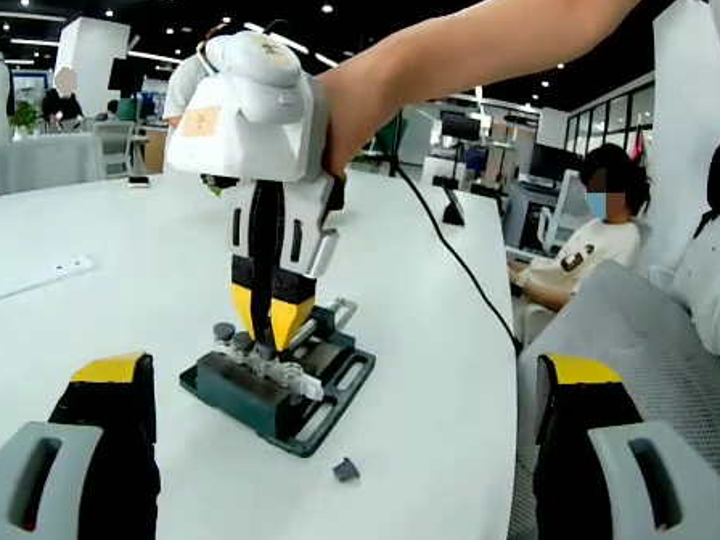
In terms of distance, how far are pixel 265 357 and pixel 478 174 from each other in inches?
195.57

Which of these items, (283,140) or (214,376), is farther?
(214,376)

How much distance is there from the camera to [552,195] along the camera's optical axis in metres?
2.535

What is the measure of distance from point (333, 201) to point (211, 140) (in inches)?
3.58

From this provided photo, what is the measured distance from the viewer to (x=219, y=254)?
55.1 cm

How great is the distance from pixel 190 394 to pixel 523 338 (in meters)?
0.995

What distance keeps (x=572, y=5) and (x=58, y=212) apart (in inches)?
37.52

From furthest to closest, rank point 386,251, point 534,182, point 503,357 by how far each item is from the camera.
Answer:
point 534,182 > point 386,251 > point 503,357

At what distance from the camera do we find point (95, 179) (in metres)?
0.861

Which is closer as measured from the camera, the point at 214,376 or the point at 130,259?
the point at 214,376

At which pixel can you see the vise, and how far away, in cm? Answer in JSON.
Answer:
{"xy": [280, 396], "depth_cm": 23.1}

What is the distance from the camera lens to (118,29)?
3289 millimetres

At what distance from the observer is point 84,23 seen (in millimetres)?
2711

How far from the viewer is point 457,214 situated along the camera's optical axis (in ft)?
3.281

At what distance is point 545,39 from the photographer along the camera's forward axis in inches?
6.83

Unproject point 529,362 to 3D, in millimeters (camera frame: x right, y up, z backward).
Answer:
(205, -119, -368)

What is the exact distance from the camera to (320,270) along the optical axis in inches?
8.57

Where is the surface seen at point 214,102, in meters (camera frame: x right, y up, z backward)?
(-0.068, 0.077, -0.134)
